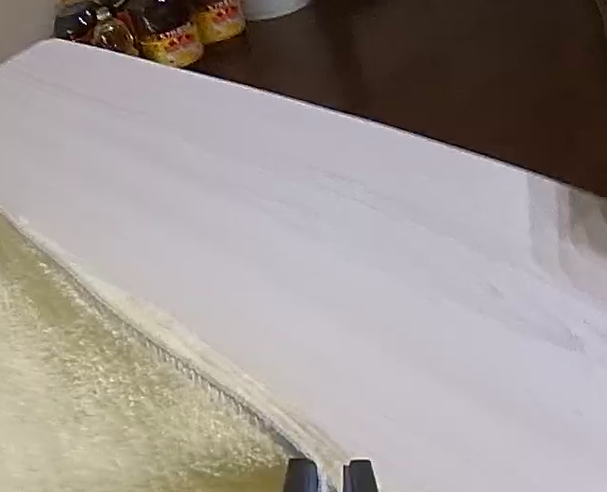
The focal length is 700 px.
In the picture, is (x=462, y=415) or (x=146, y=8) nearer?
(x=462, y=415)

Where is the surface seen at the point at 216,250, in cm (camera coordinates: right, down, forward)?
(-3.6, 0.2, 29.4)

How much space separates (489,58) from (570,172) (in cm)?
50.1

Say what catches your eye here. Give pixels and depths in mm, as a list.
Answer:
- towel (19, 375): 249 mm
- table (510, 300): 240 mm

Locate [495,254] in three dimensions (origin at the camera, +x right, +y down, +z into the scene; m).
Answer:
(0.072, 0.002, 0.258)

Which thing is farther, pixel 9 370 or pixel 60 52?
pixel 60 52

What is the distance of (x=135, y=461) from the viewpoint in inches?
7.53

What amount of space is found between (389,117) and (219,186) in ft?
4.207

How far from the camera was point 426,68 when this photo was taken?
169.5 centimetres

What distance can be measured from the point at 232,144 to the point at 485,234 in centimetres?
14.7

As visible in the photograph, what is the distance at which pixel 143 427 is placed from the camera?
7.94 inches

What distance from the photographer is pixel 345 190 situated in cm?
30.6

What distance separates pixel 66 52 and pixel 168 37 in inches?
54.50

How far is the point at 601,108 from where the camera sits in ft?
4.710

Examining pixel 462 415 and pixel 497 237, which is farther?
pixel 497 237

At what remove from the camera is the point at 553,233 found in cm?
26.0

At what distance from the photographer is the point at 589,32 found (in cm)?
170.4

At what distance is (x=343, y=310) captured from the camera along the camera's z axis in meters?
0.252
